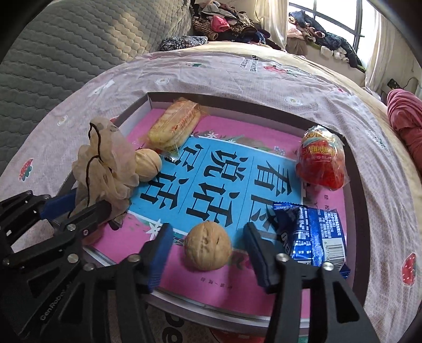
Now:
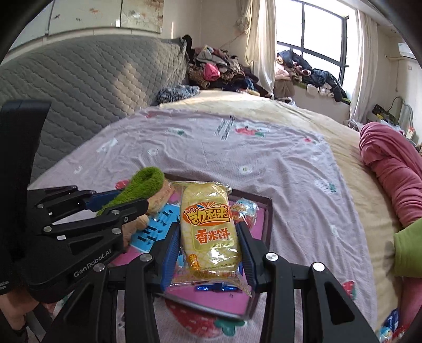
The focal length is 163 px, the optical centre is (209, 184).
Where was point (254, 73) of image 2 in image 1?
[265, 29]
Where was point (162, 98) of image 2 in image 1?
[167, 46]
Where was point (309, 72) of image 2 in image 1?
[323, 34]
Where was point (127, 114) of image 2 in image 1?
[127, 61]
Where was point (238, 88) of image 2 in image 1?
[249, 40]
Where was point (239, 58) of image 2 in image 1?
[248, 14]
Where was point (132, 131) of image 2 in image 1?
[133, 70]
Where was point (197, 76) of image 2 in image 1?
[203, 27]
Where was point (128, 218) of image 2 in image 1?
moved
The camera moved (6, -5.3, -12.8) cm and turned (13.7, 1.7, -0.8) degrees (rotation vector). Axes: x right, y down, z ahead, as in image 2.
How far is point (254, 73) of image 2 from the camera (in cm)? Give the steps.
Same point in image 1: (265, 29)
Lens distortion: too large to triangulate
Depth ≈ 178.0 cm
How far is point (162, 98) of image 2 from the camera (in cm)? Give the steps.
Same point in image 1: (167, 46)
Lens distortion: too large to triangulate
Depth ≈ 100.9 cm
